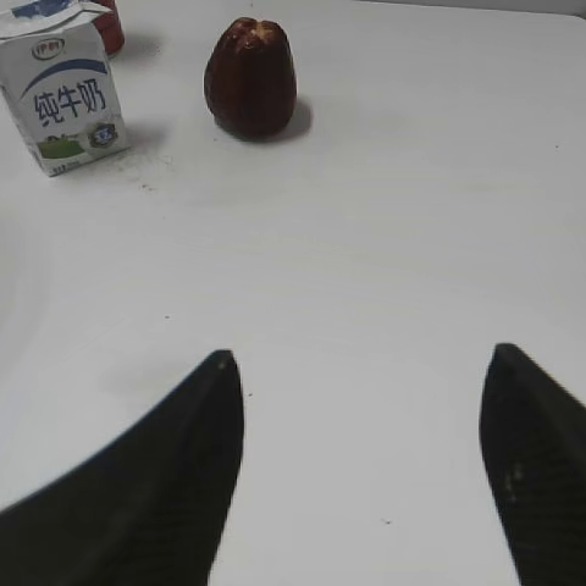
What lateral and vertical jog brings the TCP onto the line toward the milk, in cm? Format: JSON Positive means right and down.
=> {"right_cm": -20.0, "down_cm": -4.3}
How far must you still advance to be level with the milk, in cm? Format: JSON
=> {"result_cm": 31.5}
